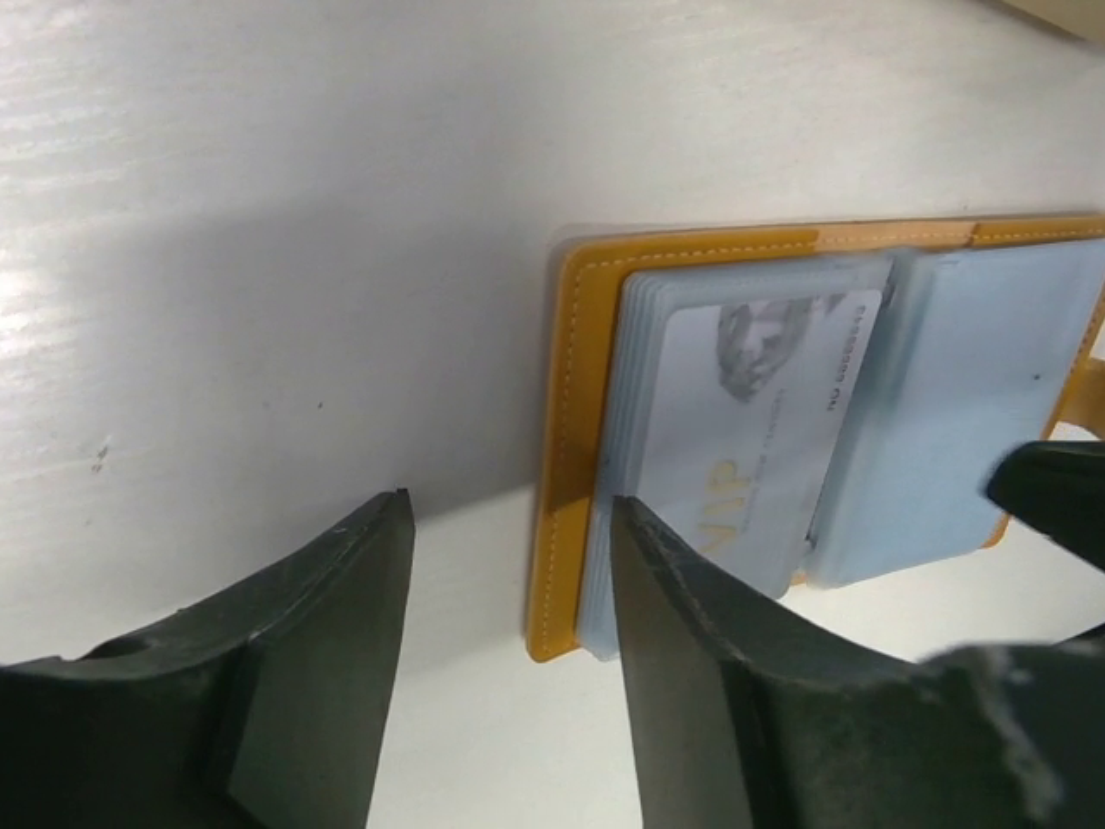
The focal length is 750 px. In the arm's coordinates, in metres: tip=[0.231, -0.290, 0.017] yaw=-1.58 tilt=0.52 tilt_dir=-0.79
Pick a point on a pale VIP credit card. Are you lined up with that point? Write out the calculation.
Pale VIP credit card: at (750, 434)
Where the gripper would land: (495, 479)
Gap right in the picture ≈ 0.054 m
Gap up in the picture ≈ 0.006 m
Picture right, in the arm's axes = (cos(yaw), sin(yaw)) = (cos(-1.58), sin(-1.58)) = (-0.009, -1.000)
Picture up, in the arm's axes = (-sin(yaw), cos(yaw)) = (1.000, -0.009)
Move = gap right × picture right + gap up × picture up = 0.054 × (-0.009, -1.000) + 0.006 × (1.000, -0.009) = (0.006, -0.054) m
Target = tip + move = (0.231, -0.290) + (0.006, -0.054) = (0.237, -0.344) m
Length of the move = √(0.006² + (-0.054)²) = 0.054 m
Lined up (within 0.02 m)? 0.054 ≥ 0.02, so no
